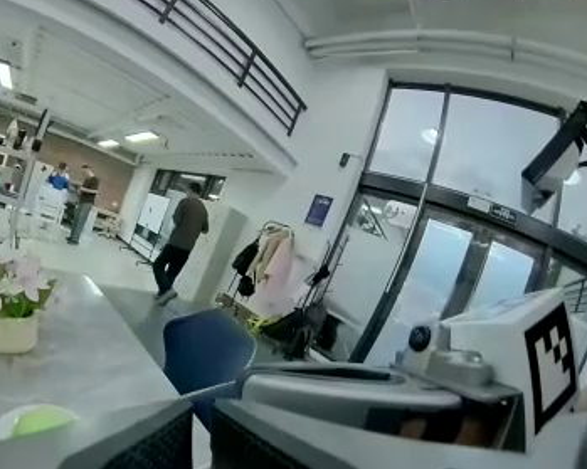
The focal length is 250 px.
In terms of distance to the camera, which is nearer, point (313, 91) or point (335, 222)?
point (335, 222)

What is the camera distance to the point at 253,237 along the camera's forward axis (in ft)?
13.78

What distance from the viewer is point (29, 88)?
8.453ft

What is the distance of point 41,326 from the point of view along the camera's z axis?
0.35 meters

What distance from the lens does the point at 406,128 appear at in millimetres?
3893

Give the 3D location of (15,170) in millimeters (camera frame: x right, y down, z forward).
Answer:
(-2489, -779, 1486)

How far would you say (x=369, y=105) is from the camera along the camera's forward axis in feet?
13.09

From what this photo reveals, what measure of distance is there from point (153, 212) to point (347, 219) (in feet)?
13.27

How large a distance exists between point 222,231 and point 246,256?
75.6 cm

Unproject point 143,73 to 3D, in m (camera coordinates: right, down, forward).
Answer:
(-1.337, -1.711, 2.117)

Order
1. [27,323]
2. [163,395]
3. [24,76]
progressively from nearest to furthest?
1. [27,323]
2. [163,395]
3. [24,76]

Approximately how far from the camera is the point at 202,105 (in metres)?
2.68

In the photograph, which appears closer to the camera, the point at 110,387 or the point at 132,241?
the point at 110,387

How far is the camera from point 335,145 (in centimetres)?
405.4

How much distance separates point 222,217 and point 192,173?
6.969 ft

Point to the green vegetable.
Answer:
(46,422)

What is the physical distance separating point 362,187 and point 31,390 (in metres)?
4.09

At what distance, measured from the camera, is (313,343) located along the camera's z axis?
348.9 cm
